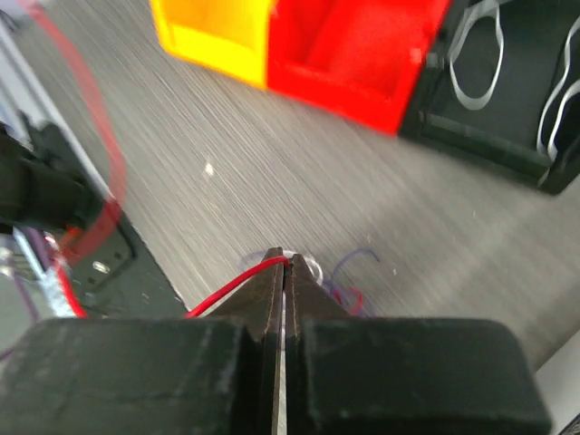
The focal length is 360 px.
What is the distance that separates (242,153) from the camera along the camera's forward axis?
1.116 feet

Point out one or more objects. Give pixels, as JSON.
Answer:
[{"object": "red cable", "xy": [227, 291]}]

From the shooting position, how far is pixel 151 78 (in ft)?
1.23

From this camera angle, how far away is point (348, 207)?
30.9cm

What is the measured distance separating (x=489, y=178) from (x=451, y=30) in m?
0.12

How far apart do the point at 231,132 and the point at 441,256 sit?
0.22m

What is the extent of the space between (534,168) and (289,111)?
0.20 meters

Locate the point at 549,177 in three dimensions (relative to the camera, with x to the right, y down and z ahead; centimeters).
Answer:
(17.7, -2.8, 24.1)

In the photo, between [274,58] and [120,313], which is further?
[120,313]

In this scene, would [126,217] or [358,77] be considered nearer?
[358,77]

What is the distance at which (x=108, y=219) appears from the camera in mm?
365

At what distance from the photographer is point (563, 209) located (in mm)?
268

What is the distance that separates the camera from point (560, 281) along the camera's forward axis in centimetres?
26.4

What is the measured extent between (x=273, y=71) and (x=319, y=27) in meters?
0.07

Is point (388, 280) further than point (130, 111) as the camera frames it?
No

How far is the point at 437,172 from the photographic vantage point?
29.4 centimetres

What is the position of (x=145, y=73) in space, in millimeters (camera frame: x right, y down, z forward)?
(-157, -154, 378)

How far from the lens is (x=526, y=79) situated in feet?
0.92
